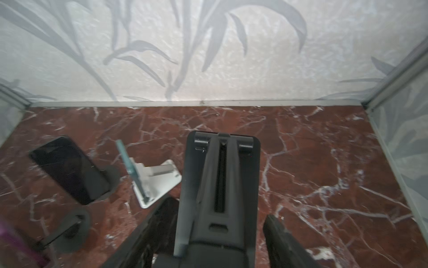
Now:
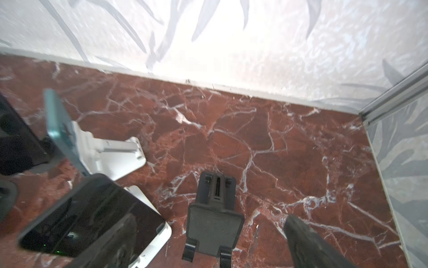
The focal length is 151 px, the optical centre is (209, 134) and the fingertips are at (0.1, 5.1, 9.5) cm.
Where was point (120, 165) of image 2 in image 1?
[163, 184]
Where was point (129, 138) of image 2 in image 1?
[165, 161]
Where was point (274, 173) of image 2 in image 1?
[290, 171]
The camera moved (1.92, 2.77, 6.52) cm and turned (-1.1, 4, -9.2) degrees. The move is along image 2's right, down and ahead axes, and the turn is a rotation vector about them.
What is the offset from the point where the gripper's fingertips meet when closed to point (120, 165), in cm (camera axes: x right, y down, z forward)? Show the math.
Match in image 1: (163, 184)
Lens distortion: small
With the camera's turn undone = (163, 184) rotated by (1.1, -4, 9.2) degrees = (144, 173)
Parallax in x = 144 - 120 = 24 px
Pixels from centre = 144 - 209 = -65 px
Depth = (focal length · move right - pixels from centre · move ahead) / parallax = (151 · 1.92 - (-65) · 6.52) / 24 = (289.92 - (-423.8)) / 24 = 713.72 / 24 = 29.7 cm
Right of the camera ≈ -17.4 cm
Down from the camera ≈ 5.7 cm
Offset = (right, down, depth) - fingertips = (-17.4, 5.7, 29.7) - (0.1, 5.1, 9.5) = (-17.5, 0.6, 20.2) cm
Between the fingers? no
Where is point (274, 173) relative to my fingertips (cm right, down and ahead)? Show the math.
Match in image 1: (290, 171)
Lens distortion: small
With the camera's turn undone = (290, 171) rotated by (1.1, -4, 9.2) degrees = (270, 178)
Parallax in y = 178 - 173 = 5 px, too small to triangulate
Depth ≈ 30.7 cm
Right of the camera ≈ 13.3 cm
Down from the camera ≈ 7.3 cm
Offset = (right, down, depth) - fingertips = (13.3, 7.3, 30.7) - (0.1, 5.1, 9.5) = (13.2, 2.2, 21.2) cm
Between the fingers? no
